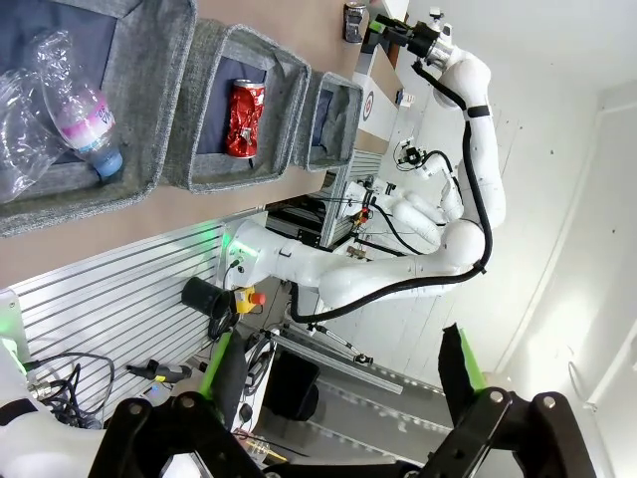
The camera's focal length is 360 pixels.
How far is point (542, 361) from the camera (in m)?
2.736
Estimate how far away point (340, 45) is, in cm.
86.4
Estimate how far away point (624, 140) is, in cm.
212.5
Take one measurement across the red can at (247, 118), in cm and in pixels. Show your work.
Physical size ≈ 4.6 cm
Edge pixels: (230, 117), (258, 120)
Size in pixels = √((258 - 230)² + (120 - 117)²) = 28 px
